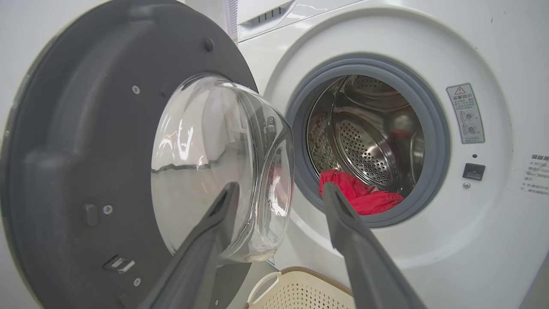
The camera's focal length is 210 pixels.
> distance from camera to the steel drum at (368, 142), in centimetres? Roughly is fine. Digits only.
74
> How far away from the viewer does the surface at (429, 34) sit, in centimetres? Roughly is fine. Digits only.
27
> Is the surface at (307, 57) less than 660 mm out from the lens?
yes
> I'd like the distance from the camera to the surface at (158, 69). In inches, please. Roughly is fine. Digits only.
8
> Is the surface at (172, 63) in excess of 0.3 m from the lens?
no
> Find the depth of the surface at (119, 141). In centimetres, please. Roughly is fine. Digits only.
17
